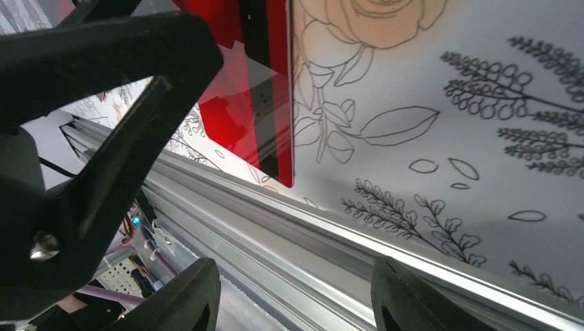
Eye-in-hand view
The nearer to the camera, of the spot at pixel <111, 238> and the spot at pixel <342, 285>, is the spot at pixel <111, 238>.
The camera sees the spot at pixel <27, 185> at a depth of 7.5 cm.
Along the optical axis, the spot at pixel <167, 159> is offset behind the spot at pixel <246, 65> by 15.2 cm.
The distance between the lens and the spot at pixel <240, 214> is 16.7 cm.
